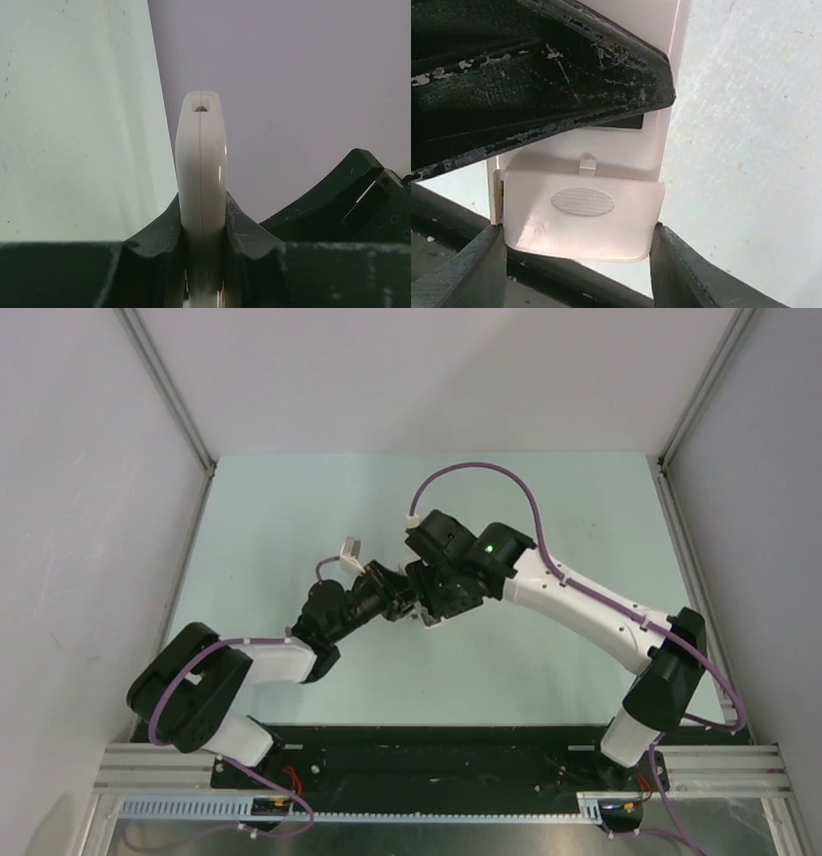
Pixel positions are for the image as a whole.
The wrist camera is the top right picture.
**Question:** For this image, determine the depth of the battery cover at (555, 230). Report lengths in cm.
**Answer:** 14.2

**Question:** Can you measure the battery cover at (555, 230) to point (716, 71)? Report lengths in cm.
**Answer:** 20.1

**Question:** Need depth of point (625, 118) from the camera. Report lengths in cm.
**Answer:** 12.8

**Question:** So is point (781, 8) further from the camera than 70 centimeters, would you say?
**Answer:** nope

